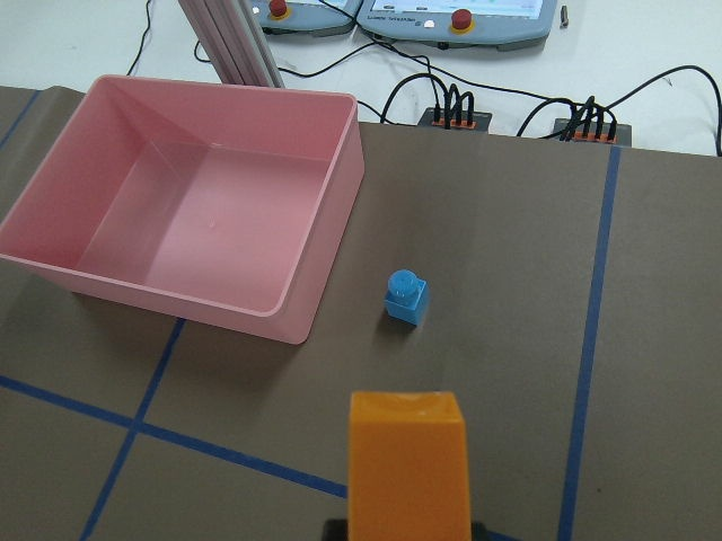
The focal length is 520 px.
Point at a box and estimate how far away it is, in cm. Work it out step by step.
Location: (184, 200)
Edges: (48, 154), (344, 225)
Span in the image = √((344 - 48)² + (225 - 154)²) = 304 px
Physical span ≈ 32.8 cm
Distance = focal length · physical span / span in the image = 520 · 32.8 / 304 = 56.1 cm
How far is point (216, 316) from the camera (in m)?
0.477
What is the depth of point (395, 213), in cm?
56.3
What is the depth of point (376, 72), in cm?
81.6
